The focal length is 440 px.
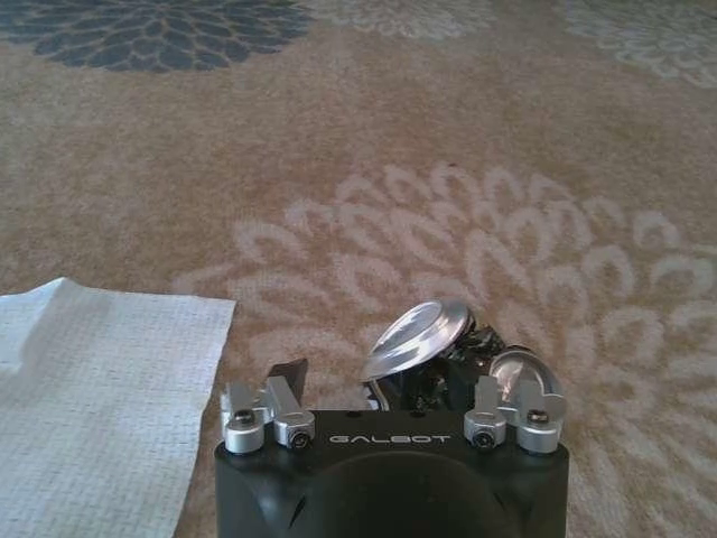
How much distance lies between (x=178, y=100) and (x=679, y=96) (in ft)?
1.93

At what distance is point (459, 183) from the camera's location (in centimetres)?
36.9

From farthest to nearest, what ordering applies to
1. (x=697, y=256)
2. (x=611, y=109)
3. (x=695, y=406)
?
(x=611, y=109) > (x=697, y=256) > (x=695, y=406)

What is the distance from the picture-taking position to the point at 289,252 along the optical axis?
29.7cm

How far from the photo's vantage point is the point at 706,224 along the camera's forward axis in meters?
0.36

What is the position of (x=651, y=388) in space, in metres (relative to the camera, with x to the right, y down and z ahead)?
(0.175, 0.068, 0.252)

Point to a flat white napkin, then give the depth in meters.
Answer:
(95, 392), 0.215 meters

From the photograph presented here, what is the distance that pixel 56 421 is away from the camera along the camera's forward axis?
0.20 meters

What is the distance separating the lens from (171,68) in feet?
1.49

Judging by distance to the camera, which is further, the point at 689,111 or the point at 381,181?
the point at 689,111

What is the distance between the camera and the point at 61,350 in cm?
22.3

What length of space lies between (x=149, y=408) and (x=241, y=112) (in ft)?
0.96

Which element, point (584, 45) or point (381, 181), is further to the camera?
point (584, 45)

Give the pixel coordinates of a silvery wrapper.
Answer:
[426, 334]

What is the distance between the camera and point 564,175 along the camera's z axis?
39.3 centimetres

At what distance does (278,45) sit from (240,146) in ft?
0.71

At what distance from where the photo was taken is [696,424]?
9.42 inches

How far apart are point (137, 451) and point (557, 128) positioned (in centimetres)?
46.4

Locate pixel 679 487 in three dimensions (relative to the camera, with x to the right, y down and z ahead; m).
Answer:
(0.164, 0.107, 0.216)
